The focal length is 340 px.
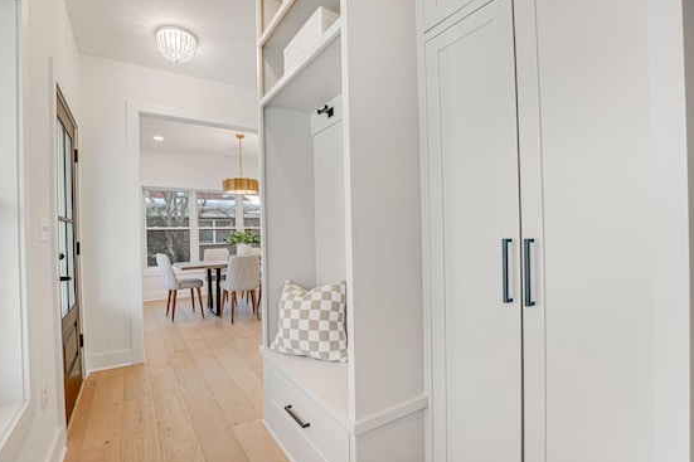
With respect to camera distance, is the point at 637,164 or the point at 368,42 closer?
the point at 637,164

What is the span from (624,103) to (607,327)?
0.58 meters

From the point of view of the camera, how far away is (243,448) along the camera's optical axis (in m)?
1.71

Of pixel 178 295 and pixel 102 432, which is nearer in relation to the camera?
pixel 102 432

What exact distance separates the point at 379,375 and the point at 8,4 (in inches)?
75.9

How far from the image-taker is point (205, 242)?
251 inches

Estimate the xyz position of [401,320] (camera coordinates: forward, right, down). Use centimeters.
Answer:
(135, 21, 35)

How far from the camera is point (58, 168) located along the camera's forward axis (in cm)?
197

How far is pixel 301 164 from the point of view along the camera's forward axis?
2088mm

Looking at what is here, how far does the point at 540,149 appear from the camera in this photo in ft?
3.50

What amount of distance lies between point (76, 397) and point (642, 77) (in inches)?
127

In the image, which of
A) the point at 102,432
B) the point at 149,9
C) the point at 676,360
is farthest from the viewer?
the point at 149,9

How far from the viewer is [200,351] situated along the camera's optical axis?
310 centimetres

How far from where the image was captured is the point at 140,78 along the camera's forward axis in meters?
2.90

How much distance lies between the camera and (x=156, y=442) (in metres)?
1.73

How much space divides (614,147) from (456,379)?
2.97 ft

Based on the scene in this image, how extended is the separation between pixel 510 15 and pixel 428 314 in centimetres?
107

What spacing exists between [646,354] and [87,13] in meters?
3.35

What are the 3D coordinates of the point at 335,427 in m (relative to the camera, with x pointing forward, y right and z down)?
(1.32, -0.05, 0.77)

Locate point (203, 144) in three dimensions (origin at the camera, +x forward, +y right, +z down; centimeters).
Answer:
(545, -237, -142)

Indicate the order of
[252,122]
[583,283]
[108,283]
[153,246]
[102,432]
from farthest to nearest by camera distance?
1. [153,246]
2. [252,122]
3. [108,283]
4. [102,432]
5. [583,283]

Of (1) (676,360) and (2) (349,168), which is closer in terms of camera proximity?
(1) (676,360)

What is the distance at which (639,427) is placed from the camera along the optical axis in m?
0.89
